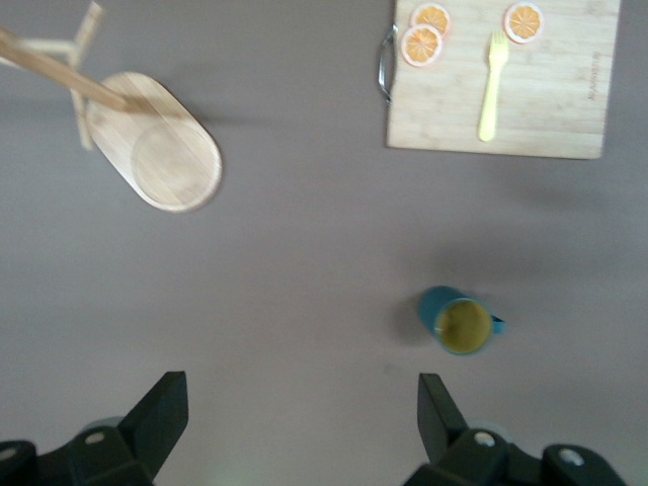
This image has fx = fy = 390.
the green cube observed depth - Not in this picture
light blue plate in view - 0
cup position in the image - (461, 321)
